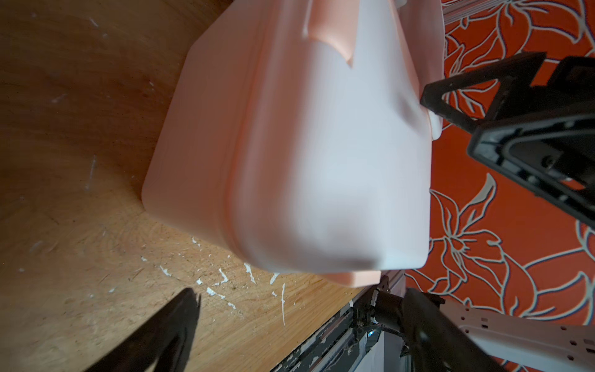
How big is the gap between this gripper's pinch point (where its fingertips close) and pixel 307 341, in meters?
0.272

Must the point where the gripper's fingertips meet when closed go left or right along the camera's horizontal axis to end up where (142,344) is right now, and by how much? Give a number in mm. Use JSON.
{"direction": "left", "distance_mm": 49}

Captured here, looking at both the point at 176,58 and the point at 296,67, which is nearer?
the point at 296,67

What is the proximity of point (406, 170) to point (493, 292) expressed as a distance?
745 millimetres

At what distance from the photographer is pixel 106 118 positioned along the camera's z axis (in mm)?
140

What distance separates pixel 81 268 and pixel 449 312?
0.524m

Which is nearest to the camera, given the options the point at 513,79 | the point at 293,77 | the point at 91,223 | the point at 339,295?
the point at 293,77

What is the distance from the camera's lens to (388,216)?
0.105 meters

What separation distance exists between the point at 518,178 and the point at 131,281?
0.292 metres

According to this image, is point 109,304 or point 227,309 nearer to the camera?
point 109,304

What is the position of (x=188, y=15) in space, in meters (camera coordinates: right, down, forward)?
(-0.099, -0.135, 0.182)

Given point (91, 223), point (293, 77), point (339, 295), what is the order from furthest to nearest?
1. point (339, 295)
2. point (91, 223)
3. point (293, 77)

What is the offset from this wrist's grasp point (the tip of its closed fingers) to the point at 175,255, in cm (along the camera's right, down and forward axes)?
(-10.4, 0.8, 7.6)

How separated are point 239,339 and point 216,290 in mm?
62

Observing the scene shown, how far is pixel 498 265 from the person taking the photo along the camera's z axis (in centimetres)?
59.3

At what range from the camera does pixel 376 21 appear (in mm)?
110

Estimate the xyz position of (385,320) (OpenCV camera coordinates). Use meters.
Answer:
(0.188, 0.293, 0.466)

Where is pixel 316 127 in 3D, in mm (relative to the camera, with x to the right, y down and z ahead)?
(5, -16, 69)

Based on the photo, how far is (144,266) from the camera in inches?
6.09

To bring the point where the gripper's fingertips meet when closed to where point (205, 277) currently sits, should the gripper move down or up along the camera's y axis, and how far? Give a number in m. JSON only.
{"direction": "down", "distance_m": 0.033}

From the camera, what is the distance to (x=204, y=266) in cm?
18.9

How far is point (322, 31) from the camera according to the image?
0.074 meters

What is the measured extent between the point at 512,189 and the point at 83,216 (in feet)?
2.779

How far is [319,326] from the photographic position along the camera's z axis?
33.1 cm

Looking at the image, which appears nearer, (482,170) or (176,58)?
(176,58)

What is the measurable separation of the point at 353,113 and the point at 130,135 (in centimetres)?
15.9

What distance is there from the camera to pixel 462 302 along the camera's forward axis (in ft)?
2.108
